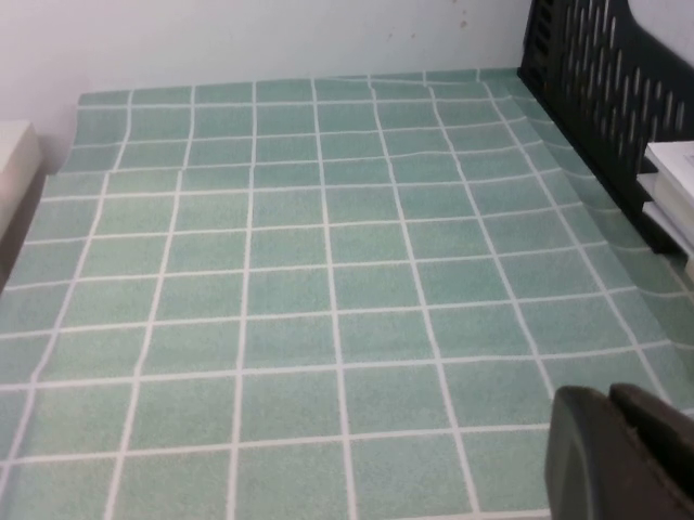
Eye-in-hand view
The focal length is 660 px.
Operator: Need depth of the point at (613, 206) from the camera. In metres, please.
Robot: 0.437
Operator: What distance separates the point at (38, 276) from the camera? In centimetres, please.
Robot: 39.0
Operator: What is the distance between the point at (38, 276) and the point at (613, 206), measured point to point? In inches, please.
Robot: 14.2
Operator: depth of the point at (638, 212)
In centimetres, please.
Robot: 41.5
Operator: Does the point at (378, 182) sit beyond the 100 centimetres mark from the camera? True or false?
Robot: False
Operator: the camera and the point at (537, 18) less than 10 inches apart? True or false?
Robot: False
